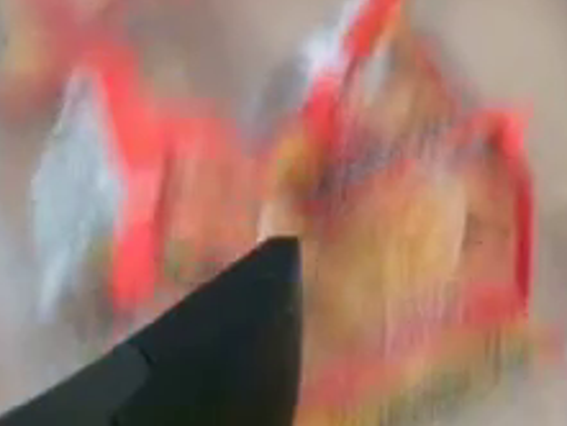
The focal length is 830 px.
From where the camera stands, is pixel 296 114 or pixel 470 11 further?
pixel 470 11

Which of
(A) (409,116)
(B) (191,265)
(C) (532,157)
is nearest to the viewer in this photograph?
(B) (191,265)

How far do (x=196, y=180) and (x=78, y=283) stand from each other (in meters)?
0.04

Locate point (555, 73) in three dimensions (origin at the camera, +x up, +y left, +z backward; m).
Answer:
(0.070, -0.137, -0.405)

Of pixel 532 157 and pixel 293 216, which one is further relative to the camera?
pixel 532 157

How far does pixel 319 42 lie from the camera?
0.31m

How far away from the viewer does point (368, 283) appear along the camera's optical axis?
10.81 inches

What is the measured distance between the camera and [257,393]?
0.08m

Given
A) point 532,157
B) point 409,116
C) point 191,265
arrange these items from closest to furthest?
1. point 191,265
2. point 409,116
3. point 532,157

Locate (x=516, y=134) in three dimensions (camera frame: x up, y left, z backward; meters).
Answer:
(0.028, -0.083, -0.288)

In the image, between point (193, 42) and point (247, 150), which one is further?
point (193, 42)

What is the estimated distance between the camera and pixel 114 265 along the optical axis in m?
0.24

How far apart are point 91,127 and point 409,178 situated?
0.11 m

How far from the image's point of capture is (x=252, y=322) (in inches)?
3.21

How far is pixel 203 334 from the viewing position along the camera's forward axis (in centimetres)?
7.9

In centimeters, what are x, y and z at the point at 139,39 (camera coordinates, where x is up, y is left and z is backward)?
(7.9, 6.5, -38.1)

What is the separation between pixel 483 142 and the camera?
28.8cm

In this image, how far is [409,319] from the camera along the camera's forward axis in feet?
0.89

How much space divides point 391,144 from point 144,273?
103 millimetres

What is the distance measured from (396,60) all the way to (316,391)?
12.2 centimetres

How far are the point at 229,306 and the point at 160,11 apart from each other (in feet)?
1.06

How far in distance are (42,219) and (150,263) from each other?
43 millimetres

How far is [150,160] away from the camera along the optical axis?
0.26 meters
